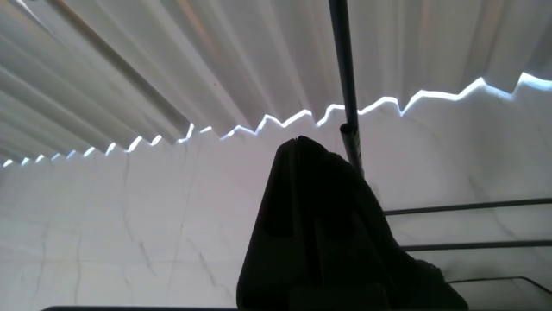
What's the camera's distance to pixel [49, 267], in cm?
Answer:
Its depth is about 157.7 cm.
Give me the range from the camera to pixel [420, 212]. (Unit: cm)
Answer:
108.4 cm, roughly.
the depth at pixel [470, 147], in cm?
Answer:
I'd estimate 113.6 cm.
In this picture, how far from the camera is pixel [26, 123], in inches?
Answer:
I'd say 64.8 in.
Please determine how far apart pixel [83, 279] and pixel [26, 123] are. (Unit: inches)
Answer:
About 38.4 in.
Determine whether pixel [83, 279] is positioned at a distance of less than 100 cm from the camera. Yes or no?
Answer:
No.
